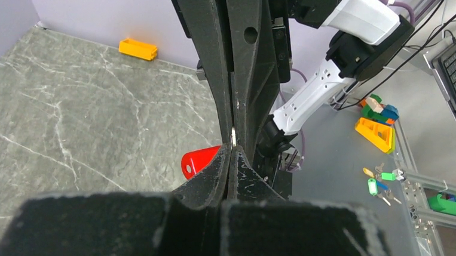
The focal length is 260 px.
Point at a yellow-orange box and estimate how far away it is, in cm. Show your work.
Pixel: (137, 49)
Endpoints: (119, 44), (157, 54)
Span in pixels = √((157 - 119)² + (54 - 44)²) = 39 px
True span ≈ 11.5 cm
Distance = focal length × true span / span in pixels = 260 × 11.5 / 39 = 76.7 cm
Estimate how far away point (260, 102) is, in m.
0.185
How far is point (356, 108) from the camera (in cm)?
96.3
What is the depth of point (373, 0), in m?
0.348
